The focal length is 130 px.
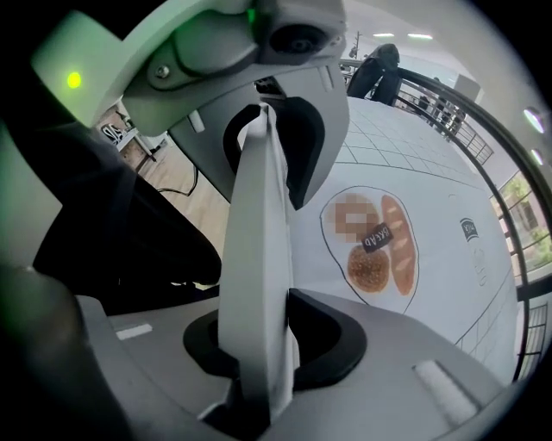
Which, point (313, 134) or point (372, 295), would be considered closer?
point (313, 134)

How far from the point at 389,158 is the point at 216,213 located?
1.129m

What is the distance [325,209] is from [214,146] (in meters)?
0.130

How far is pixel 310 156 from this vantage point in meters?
0.080

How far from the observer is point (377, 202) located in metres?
0.145

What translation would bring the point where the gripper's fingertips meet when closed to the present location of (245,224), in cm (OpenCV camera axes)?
(-0.8, -5.3, -4.4)

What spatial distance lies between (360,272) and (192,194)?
4.873 ft

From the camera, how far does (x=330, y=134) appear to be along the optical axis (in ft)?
0.224

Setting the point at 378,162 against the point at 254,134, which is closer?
the point at 254,134

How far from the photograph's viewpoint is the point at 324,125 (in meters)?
0.062

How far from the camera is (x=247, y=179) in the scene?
77 millimetres

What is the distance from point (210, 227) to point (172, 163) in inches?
59.22

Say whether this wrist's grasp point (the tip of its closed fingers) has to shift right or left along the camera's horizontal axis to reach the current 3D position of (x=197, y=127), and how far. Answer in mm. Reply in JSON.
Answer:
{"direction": "left", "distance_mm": 33}

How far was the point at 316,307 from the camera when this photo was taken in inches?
2.59

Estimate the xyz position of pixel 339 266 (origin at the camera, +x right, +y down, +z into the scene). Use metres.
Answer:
(0.063, 0.042, 0.119)

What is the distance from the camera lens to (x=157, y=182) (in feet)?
4.638

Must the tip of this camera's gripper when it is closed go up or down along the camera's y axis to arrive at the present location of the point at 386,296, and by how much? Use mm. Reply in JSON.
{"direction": "down", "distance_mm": 21}

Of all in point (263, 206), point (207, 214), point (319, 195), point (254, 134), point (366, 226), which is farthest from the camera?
point (207, 214)

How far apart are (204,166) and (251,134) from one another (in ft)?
0.186

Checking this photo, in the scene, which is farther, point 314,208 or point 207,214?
point 207,214

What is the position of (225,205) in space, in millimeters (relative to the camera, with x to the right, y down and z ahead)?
(-433, -159, 1071)

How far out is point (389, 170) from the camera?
16.9cm

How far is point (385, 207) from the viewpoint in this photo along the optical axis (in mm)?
141

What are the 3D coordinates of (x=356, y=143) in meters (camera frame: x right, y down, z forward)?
(0.157, -0.157, 0.205)

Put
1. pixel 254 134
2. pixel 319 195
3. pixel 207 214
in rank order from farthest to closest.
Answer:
pixel 207 214 → pixel 319 195 → pixel 254 134

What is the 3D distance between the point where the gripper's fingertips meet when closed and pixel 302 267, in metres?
0.038

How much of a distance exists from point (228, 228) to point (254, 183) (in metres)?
0.031
